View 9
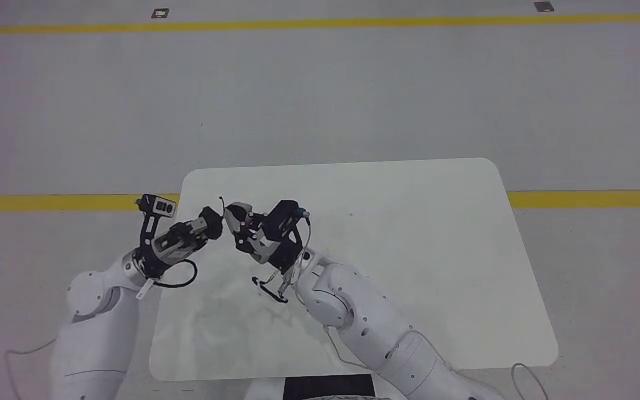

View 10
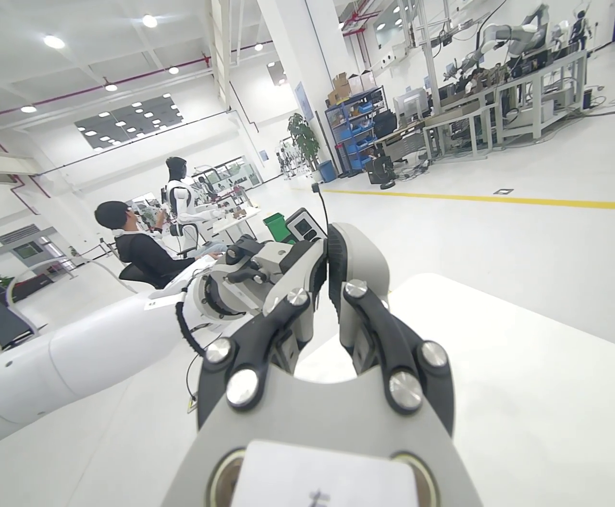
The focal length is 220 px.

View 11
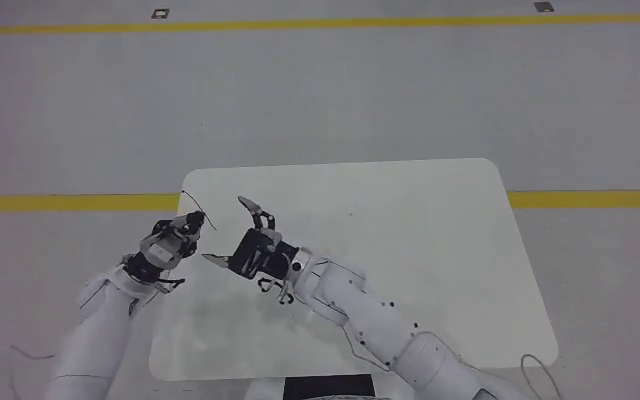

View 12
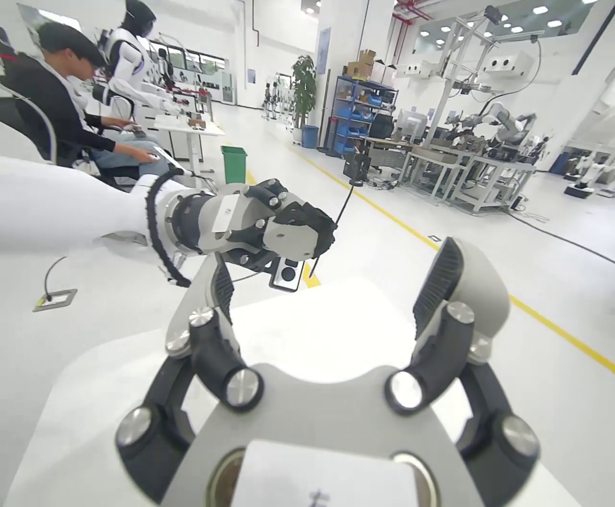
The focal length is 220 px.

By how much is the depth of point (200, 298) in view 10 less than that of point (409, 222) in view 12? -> 2.49 metres.
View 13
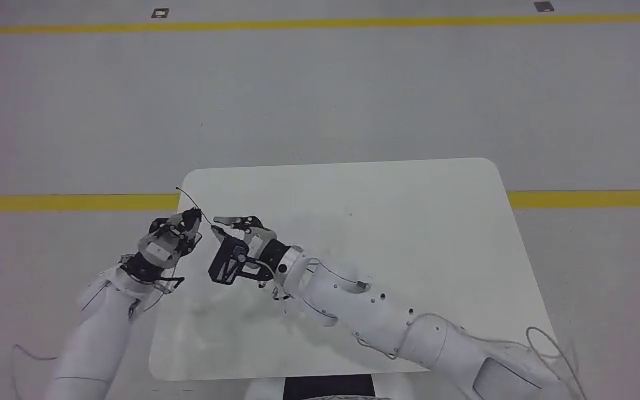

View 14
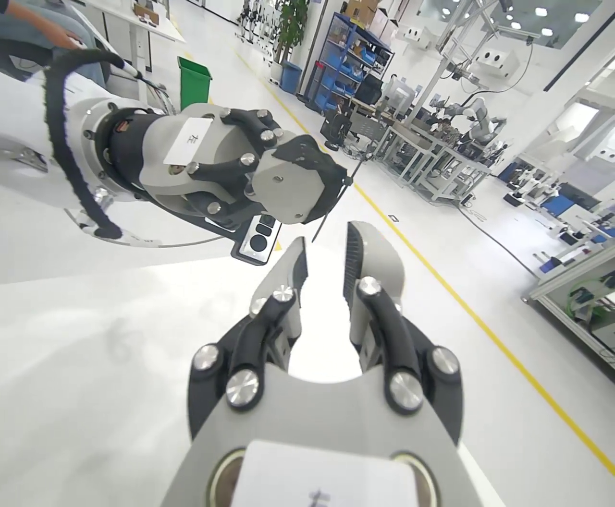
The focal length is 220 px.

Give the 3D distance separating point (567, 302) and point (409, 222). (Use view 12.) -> 1.53 metres.
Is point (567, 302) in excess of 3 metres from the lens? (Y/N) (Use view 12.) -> N.
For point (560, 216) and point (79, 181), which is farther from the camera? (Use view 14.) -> Point (560, 216).
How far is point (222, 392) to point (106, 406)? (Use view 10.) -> 2.71 metres.
